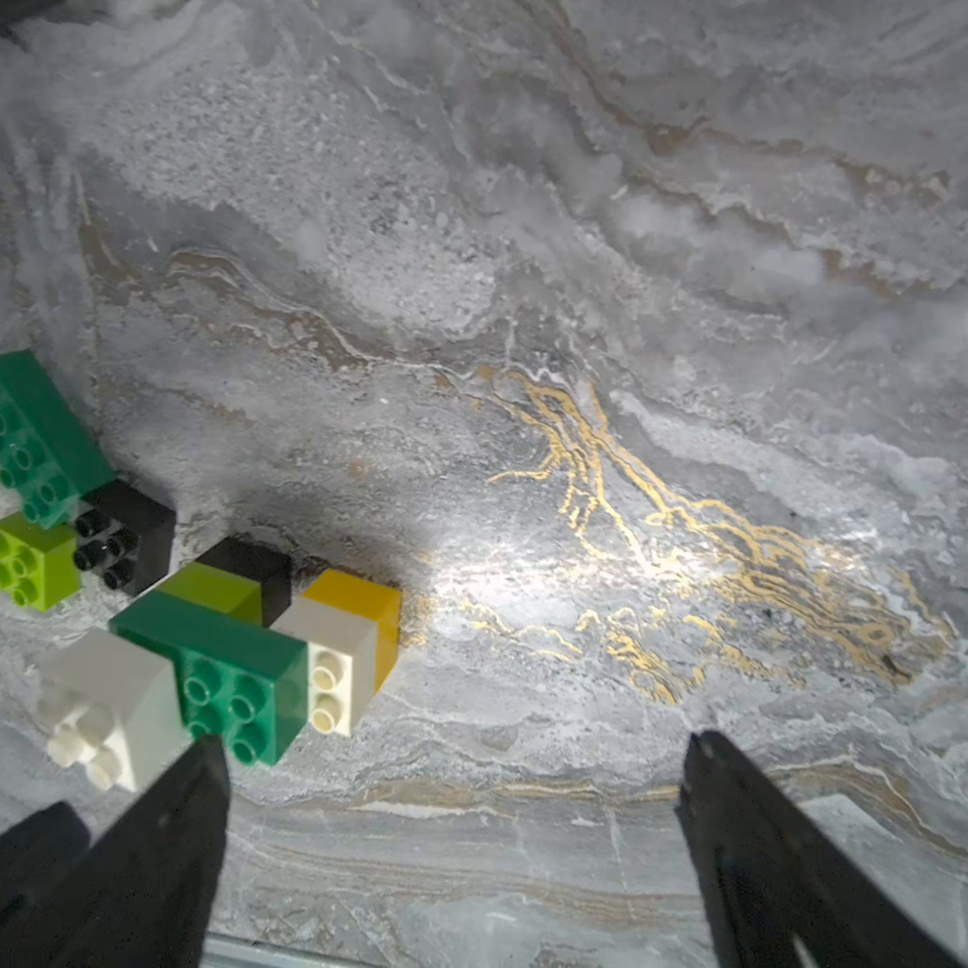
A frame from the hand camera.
<question>Which side of the image should the lime square brick @ column 32, row 555 move toward to become horizontally centred? Return JSON.</question>
<answer>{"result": "right"}</answer>
<question>So in this frame, is the gripper off to the right or the left of the green brick @ column 49, row 458? Return JSON.</question>
<answer>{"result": "right"}</answer>
